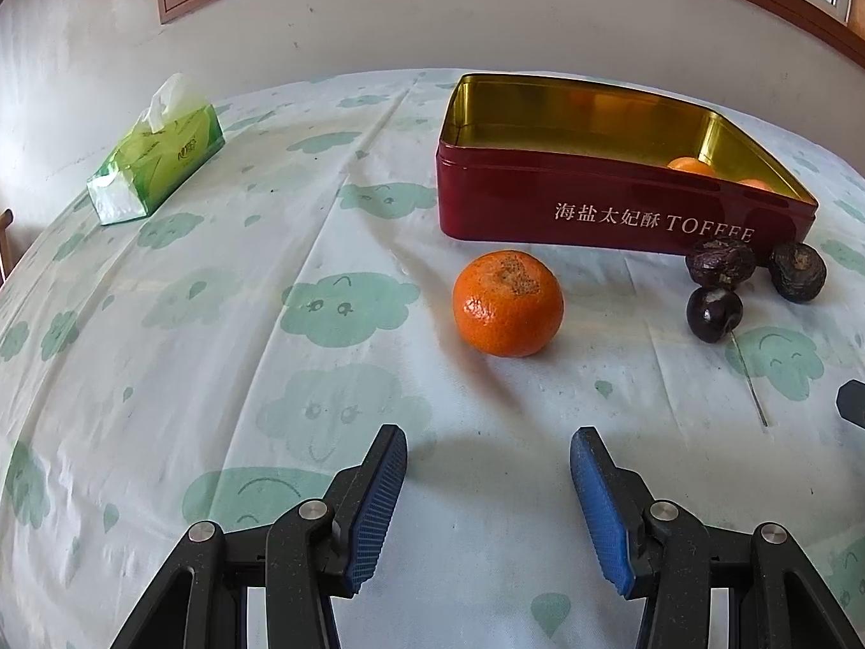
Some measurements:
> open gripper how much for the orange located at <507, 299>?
4.0 centimeters
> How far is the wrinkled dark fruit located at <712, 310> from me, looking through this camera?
15.1 centimeters
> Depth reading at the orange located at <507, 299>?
13.4 centimeters
